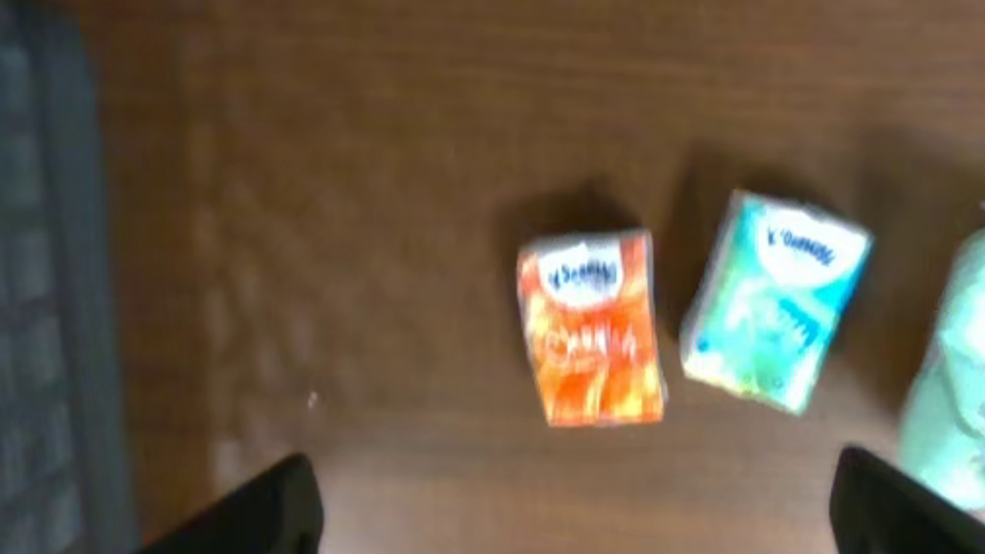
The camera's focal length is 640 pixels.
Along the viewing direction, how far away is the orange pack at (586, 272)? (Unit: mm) 250
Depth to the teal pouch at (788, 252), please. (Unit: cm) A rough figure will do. 24
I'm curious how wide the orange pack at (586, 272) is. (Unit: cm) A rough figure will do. 5
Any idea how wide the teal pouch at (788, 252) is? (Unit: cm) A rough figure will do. 5
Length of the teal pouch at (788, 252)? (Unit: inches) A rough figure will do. 3
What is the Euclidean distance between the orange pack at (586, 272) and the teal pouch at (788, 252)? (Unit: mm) 78
